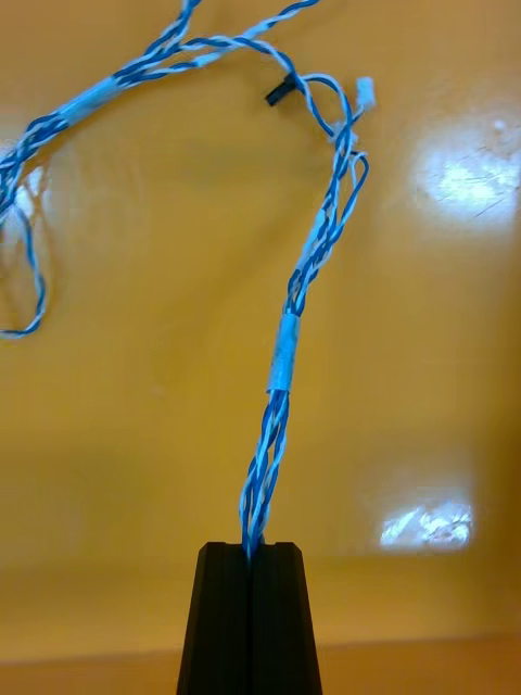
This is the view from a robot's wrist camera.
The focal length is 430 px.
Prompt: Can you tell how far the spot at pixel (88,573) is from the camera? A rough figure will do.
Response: 18 centimeters

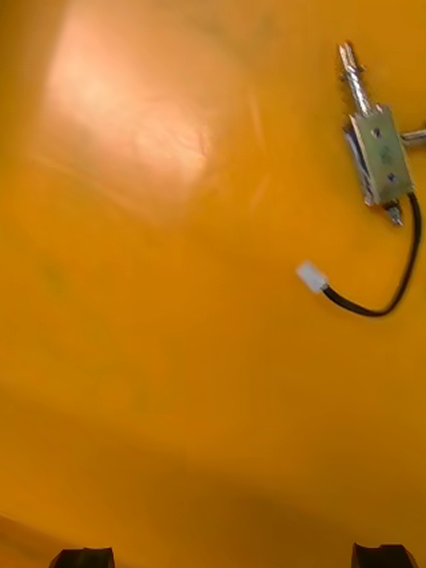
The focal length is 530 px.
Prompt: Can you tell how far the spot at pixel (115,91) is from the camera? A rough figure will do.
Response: 18 centimeters

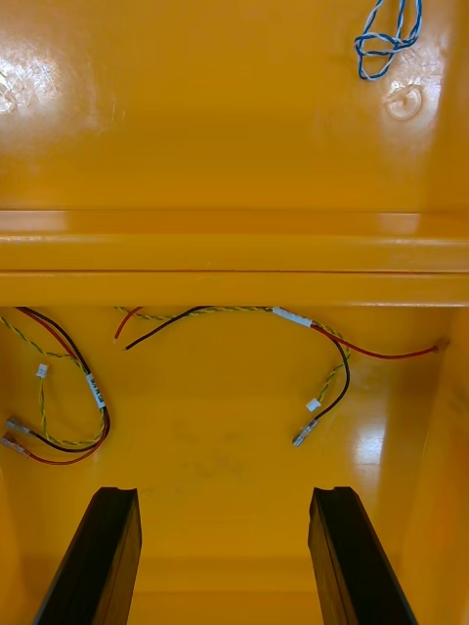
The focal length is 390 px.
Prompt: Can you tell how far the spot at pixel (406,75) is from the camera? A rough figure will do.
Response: 19 centimeters

